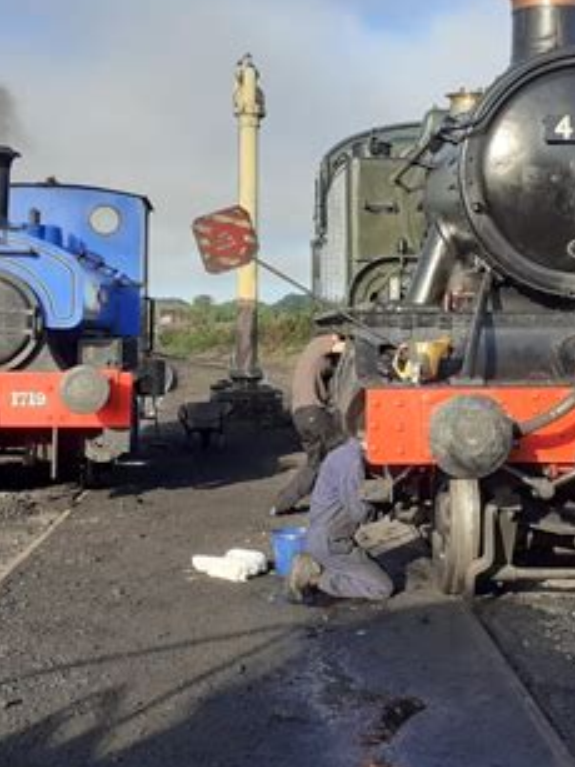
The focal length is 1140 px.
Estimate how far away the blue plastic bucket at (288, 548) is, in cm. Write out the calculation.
Edge pixels: (288, 526), (287, 575)
True span ≈ 26.4 cm
Span in the image = √((288 - 287)² + (575 - 526)²) = 49 px
Depth = focal length × true span / span in the image = 1140 × 26.4 / 49 = 614.2 cm
